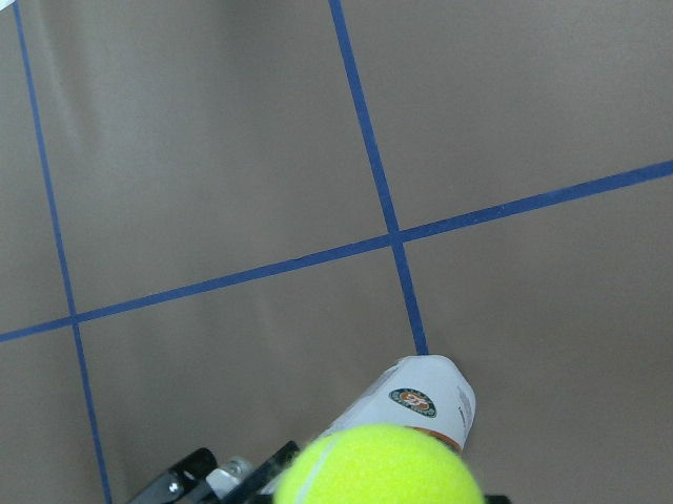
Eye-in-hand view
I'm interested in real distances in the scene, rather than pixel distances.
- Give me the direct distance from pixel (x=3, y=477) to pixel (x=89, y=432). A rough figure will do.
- ~0.18 meters
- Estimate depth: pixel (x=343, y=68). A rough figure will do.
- ~0.42 meters
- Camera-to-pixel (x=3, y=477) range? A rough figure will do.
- ~0.62 meters
